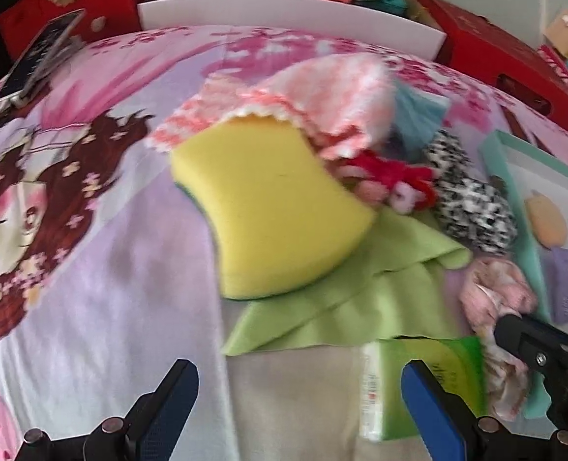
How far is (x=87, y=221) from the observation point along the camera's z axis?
16.0 cm

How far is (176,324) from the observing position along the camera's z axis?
0.135 metres

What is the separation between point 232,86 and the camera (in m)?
0.209

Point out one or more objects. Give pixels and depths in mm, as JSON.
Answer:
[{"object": "green tissue packet", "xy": [456, 370], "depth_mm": 113}]

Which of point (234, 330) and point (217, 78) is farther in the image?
point (217, 78)

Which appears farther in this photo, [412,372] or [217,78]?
[217,78]

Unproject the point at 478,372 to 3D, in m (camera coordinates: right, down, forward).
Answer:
(0.095, 0.065, 0.112)

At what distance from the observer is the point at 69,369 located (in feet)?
0.386

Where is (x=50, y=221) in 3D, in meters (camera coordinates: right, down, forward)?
(-0.156, -0.014, 0.159)

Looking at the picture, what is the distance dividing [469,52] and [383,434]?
19.79 inches

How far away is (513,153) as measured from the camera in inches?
8.61

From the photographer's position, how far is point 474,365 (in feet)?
0.374

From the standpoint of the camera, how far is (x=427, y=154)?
6.71 inches

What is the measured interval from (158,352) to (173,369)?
0.122 feet

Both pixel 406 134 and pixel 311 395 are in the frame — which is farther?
pixel 406 134

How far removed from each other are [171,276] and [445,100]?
232 millimetres

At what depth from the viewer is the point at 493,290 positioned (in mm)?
133

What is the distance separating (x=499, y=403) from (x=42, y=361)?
0.252m
